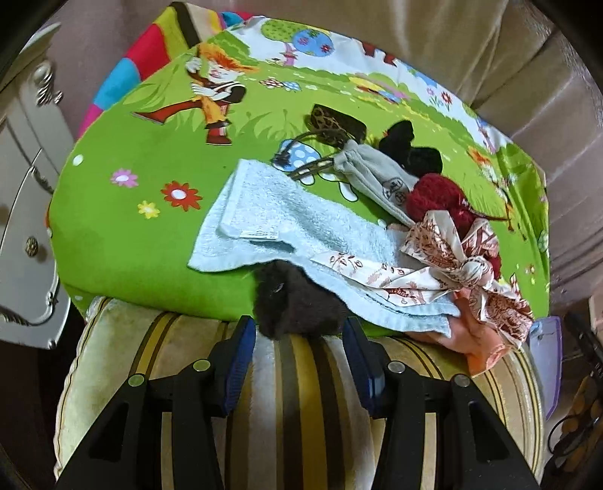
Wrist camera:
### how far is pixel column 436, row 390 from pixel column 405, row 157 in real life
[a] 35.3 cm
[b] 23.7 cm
b

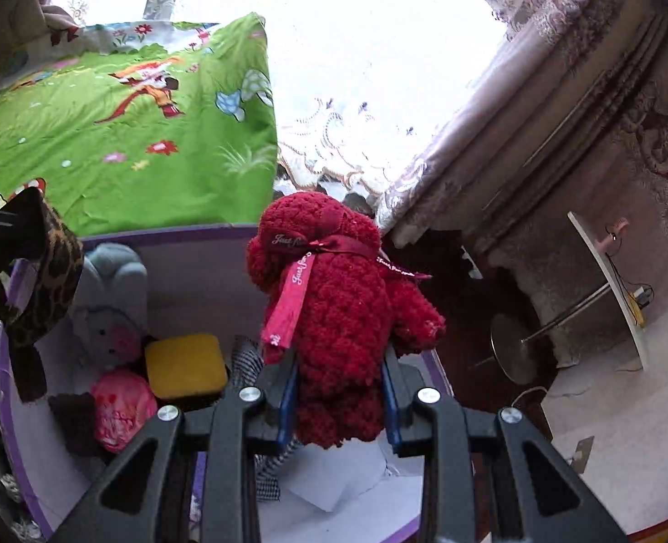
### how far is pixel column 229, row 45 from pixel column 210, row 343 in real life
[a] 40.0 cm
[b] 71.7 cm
a

